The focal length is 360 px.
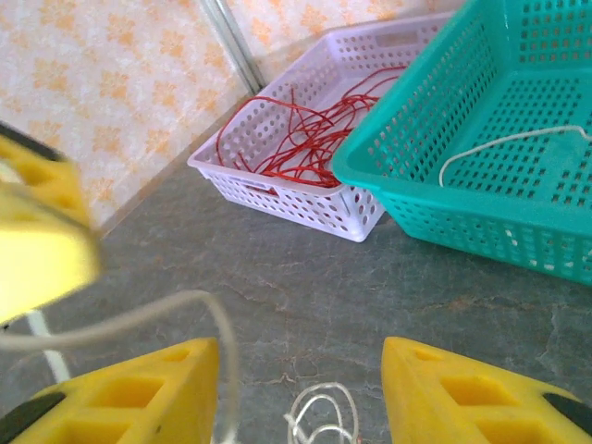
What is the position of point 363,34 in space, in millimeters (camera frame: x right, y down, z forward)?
(97, -283, 551)

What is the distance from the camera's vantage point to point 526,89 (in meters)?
0.421

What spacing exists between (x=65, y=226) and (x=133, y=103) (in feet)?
2.194

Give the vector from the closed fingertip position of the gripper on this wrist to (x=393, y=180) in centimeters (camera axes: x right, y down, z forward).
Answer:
(6.5, -6.2, 15.7)

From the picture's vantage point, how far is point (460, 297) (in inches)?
11.20

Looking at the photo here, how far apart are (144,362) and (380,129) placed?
28.4 centimetres

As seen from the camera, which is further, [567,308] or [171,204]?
[171,204]

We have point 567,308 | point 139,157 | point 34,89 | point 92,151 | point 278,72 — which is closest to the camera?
point 567,308

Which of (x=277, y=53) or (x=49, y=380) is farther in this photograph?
(x=277, y=53)

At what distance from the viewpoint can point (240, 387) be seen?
1.008ft

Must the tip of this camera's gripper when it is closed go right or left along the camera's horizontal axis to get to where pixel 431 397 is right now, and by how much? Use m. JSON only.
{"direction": "right", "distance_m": 0.023}

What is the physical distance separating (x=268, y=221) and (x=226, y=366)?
18.0cm

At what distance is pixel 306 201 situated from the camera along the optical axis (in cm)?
35.3

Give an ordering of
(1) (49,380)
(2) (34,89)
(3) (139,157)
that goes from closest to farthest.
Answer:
(1) (49,380) → (2) (34,89) → (3) (139,157)

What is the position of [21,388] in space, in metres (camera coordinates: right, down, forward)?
(-0.325, 0.198, 0.420)

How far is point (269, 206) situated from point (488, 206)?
26.3 cm

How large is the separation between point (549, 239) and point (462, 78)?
24.4cm

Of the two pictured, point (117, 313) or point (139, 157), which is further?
point (139, 157)

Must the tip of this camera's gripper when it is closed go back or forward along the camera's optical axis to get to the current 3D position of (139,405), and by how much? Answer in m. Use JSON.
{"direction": "back", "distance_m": 0.022}

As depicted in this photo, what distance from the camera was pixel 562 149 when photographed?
0.338 meters

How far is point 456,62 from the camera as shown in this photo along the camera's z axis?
385 millimetres

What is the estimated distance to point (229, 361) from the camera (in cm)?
32.9

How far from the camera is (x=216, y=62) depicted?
762 millimetres

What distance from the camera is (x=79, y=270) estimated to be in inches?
3.41

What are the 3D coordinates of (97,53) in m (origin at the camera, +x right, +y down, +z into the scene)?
(-0.342, -0.280, 0.605)

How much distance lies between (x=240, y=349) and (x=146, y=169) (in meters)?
0.499

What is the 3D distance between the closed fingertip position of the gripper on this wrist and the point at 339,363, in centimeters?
21.1
